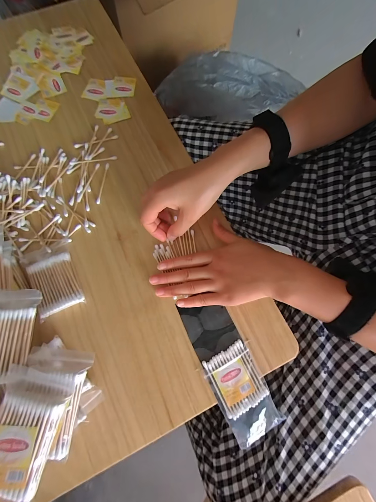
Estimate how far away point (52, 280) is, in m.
0.282
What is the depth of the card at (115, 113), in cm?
38.6
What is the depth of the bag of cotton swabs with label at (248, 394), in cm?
26.6
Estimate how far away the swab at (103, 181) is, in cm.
33.8
